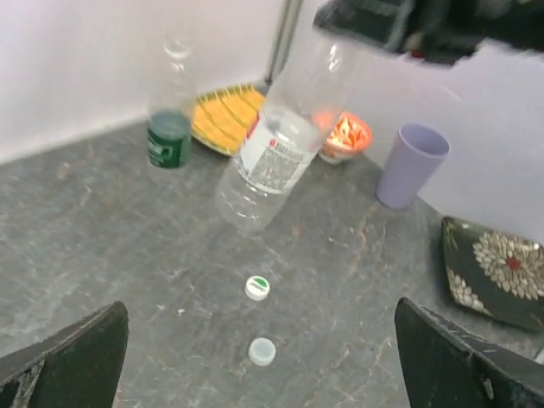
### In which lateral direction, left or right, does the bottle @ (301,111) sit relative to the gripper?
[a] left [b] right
[b]

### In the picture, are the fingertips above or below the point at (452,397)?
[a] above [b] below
[a]

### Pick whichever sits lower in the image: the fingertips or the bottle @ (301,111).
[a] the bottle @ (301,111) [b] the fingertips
[b]

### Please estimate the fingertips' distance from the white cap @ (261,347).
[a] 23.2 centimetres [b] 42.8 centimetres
[b]

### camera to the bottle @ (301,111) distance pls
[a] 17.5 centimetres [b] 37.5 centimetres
[b]

